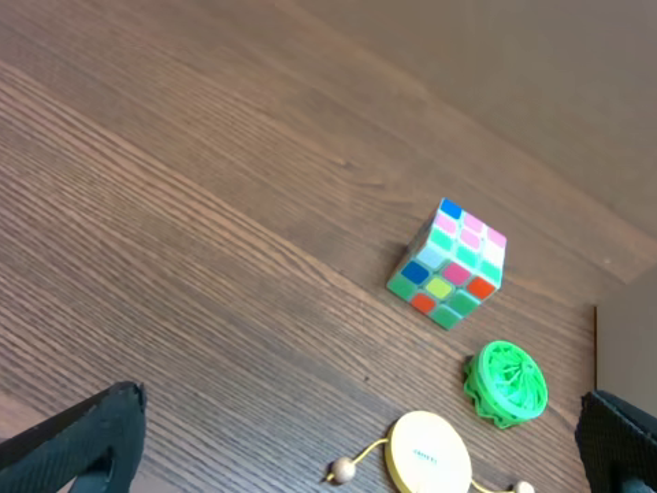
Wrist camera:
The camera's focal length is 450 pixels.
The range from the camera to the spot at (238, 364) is 23.9 cm.
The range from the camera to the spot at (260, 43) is 47.3 cm.
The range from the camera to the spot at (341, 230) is 33.6 cm.
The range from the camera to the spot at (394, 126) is 47.4 cm.
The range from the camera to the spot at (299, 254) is 30.5 cm.
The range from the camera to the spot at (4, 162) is 26.5 cm.
